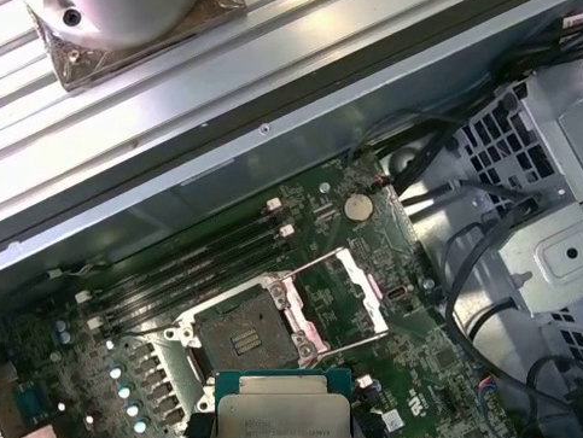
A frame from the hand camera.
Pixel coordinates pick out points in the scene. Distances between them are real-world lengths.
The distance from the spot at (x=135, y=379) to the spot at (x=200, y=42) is 0.264 metres.
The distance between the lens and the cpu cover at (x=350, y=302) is 0.342 metres.
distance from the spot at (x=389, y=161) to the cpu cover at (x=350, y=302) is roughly 0.113 metres
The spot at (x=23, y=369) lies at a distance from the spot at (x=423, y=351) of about 0.280 metres.
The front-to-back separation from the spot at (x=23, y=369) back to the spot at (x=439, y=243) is 0.052 metres.
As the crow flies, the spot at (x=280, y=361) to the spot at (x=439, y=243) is 0.147 metres.
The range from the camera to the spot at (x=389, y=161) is 0.375 metres.
